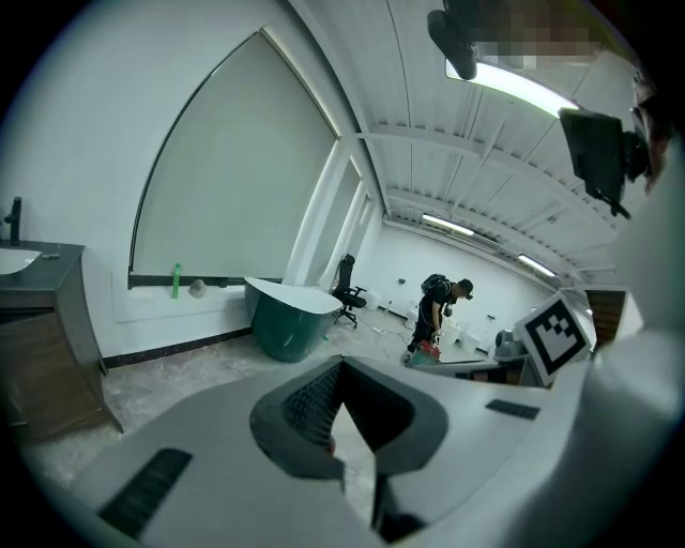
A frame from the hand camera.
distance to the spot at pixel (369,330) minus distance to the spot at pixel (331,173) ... 1.1 m
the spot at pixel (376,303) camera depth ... 4.3 m
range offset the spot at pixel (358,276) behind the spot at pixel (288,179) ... 2.8 m
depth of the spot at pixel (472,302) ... 3.9 m
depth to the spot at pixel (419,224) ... 4.4 m
